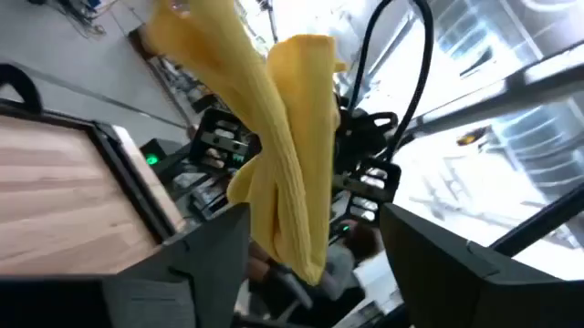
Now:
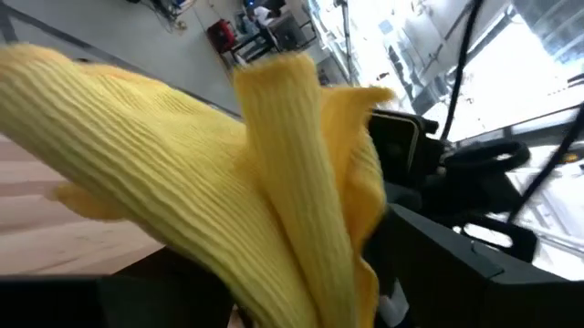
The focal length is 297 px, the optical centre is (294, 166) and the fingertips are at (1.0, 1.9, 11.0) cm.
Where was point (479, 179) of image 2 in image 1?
[368, 136]
